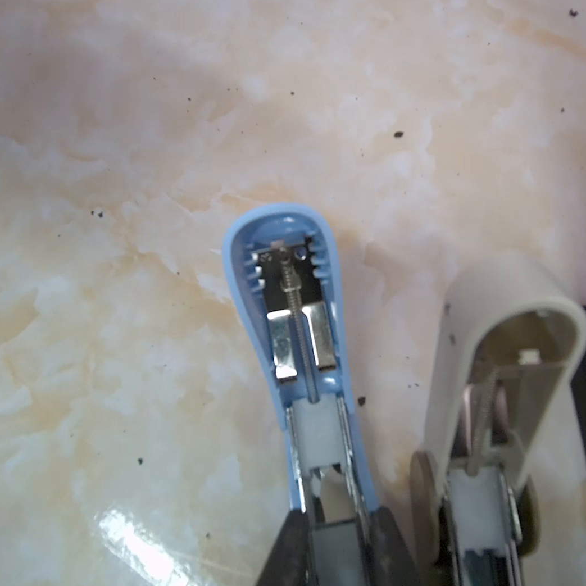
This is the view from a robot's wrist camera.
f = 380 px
1. left shift needed to align gripper with the blue stapler seen at <284, 303>?
yes
2. Looking down the gripper's axis, how far ahead of the tips is the blue stapler seen at <284, 303>? [millimetres]
Looking down the gripper's axis, the fingertips are behind the blue stapler seen at <284, 303> by 31 mm.
3. Where does the blue stapler seen at <284, 303> lie vertically with respect to the gripper's line of approach, according to the wrist camera? [millimetres]
From the hand camera's perspective, the blue stapler seen at <284, 303> is offset from the gripper centerline by 44 mm up.
